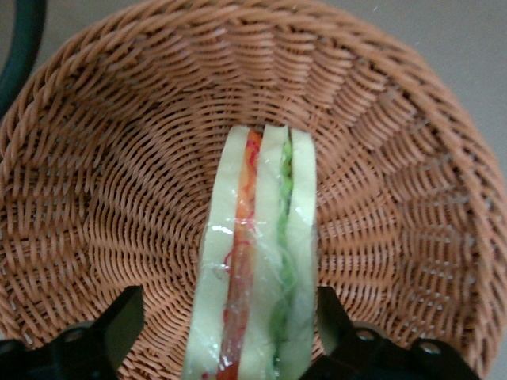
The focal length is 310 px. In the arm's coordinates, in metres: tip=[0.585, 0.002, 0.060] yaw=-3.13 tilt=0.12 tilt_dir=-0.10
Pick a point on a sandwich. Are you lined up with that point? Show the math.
Sandwich: pixel (257, 269)
Going straight down, the gripper lands at: (232, 292)
Error right in the image ≈ 0.016 m
Error up in the image ≈ 0.027 m
Image right, in the arm's axes = (cos(yaw), sin(yaw)) = (cos(-3.13), sin(-3.13)) = (-1.000, -0.012)
Image up, in the arm's axes = (-sin(yaw), cos(yaw)) = (0.012, -1.000)
Move = error right × image right + error up × image up = 0.016 × (-1.000, -0.012) + 0.027 × (0.012, -1.000) = (-0.016, -0.027) m
New position = tip + move = (0.585, 0.002) + (-0.016, -0.027) = (0.569, -0.025) m
Distance to move = √((-0.016)² + (-0.027)²) = 0.031 m
Lined up (within 0.02 m)? 0.031 ≥ 0.02, so no
